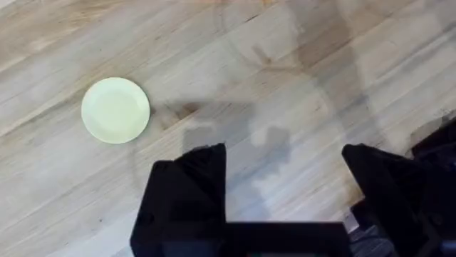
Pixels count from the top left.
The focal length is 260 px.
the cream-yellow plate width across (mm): 117
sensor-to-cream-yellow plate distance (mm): 459
